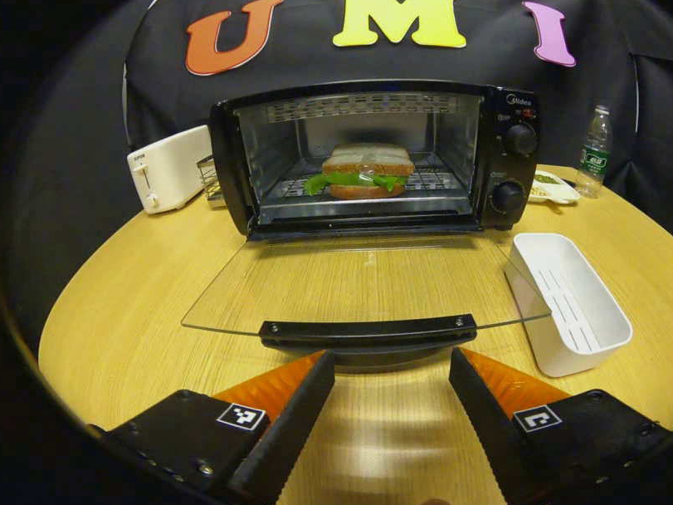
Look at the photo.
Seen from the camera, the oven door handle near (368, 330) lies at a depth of 14.9 centimeters.
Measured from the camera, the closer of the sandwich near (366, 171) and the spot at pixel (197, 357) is the spot at pixel (197, 357).
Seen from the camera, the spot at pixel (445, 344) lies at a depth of 14.3 centimeters.
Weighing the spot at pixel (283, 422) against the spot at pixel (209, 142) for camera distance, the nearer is the spot at pixel (283, 422).
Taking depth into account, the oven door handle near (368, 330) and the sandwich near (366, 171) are 18.6 centimeters apart.
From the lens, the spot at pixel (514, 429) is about 5.3 centimeters away.
